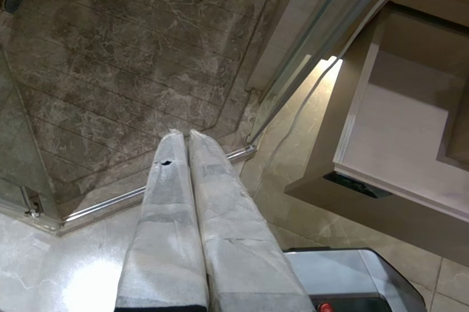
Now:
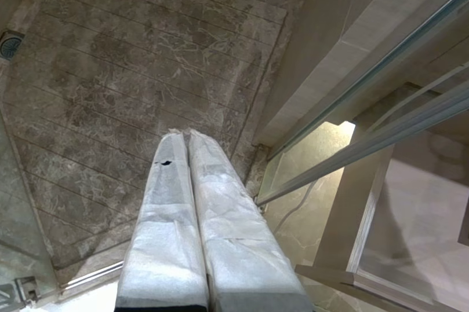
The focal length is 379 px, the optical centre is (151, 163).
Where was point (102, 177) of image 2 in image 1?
[102, 119]
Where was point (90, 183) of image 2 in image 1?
[91, 125]
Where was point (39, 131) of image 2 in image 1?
[42, 78]
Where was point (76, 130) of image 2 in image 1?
[77, 77]
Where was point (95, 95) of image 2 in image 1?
[96, 45]
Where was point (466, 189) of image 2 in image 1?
[444, 112]
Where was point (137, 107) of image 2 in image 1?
[135, 56]
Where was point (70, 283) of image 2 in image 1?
[71, 215]
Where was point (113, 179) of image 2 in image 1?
[113, 121]
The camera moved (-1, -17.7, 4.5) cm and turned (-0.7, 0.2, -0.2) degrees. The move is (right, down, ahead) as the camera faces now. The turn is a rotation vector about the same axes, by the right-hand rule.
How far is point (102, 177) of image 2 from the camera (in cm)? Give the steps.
Same point in image 1: (102, 119)
Lens distortion: small
With the camera's turn undone = (102, 119) rotated by (0.7, -0.2, 0.2) degrees = (101, 114)
Parallax in y = 114 - 177 = -63 px
Pixels from centre = 114 - 163 = -49 px
Depth = (focal length * move down - pixels from centre * move ahead) / parallax = (379 * (-17.7) - (-49) * 4.5) / (-63) = (-6708.3 - (-220.5)) / (-63) = -6487.8 / (-63) = 103.0 cm
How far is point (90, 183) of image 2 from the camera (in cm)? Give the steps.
Same point in image 1: (91, 125)
Lens distortion: small
With the camera's turn undone = (91, 125) rotated by (0.7, -0.2, 0.2) degrees = (90, 120)
Parallax in y = 120 - 183 = -63 px
Pixels from centre = 120 - 163 = -43 px
Depth = (focal length * move down - pixels from centre * move ahead) / parallax = (379 * (-17.7) - (-43) * 4.5) / (-63) = (-6708.3 - (-193.5)) / (-63) = -6514.8 / (-63) = 103.4 cm
